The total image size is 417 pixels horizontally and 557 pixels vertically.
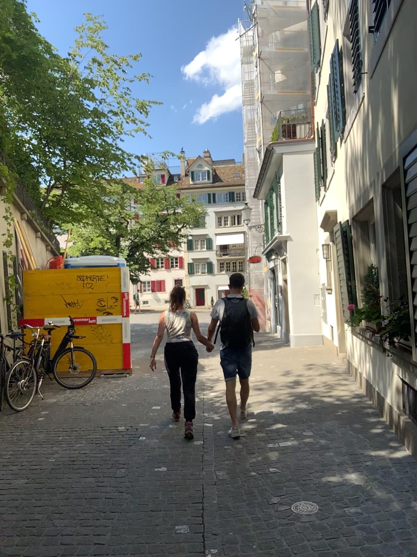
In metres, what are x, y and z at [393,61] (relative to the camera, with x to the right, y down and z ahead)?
(1.49, -1.75, 3.78)

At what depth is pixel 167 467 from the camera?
13.3 feet

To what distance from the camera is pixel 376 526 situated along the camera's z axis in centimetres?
283

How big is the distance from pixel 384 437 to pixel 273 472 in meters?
1.23

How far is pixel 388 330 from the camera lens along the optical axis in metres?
4.12

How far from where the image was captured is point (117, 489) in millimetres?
3613

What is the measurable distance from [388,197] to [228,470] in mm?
2802

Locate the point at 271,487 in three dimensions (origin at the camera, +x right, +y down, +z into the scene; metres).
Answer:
(0.47, 1.59, 3.52)

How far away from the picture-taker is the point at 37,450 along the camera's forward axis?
459 cm

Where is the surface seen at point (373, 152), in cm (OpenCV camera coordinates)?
(161, -122, 456)

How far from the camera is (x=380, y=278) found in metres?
4.80

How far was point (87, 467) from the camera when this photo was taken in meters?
4.09

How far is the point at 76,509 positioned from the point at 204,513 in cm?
91

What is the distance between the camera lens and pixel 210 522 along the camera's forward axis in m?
3.07

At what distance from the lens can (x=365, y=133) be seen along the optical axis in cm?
490
